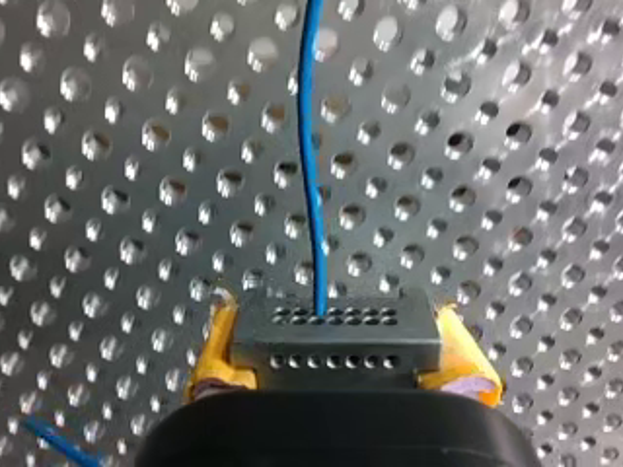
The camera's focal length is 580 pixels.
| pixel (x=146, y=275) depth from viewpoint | 21.8 cm |
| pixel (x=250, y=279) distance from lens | 22.1 cm |
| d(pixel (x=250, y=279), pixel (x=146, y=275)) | 3.8 cm |
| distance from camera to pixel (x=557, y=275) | 22.4 cm |
